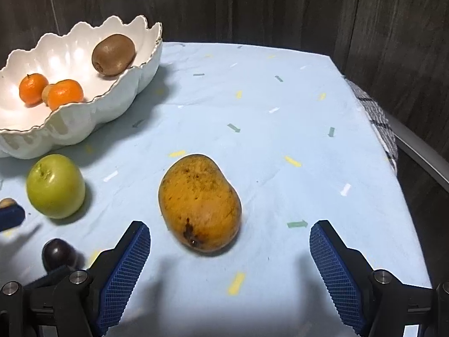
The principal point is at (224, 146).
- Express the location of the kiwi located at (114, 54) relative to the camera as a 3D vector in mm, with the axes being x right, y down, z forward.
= (-145, -126, 289)
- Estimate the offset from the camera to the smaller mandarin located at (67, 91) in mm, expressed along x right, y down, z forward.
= (-175, -69, 236)
